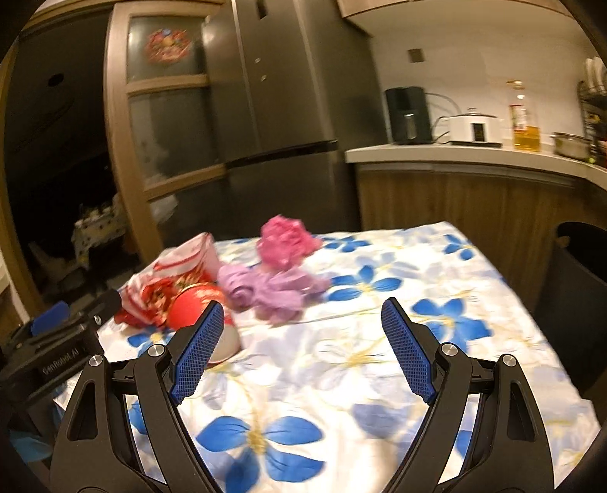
Operator: Camera distance of the counter at pixel (479, 155)?
Robot: 56.2 cm
Operator: How far away does the spot at pixel (395, 184) sit from the point where this was shot?
Robot: 82.7 cm
Operator: How far off is the spot at pixel (228, 111) from whoever took this picture?
Robot: 103.0 cm
Operator: Report the depth value at the spot at pixel (299, 128).
Robot: 82.8 cm
Operator: Work out how far the counter at pixel (479, 155) is from the lilac bag at pixel (275, 292).
Robot: 76.2 cm
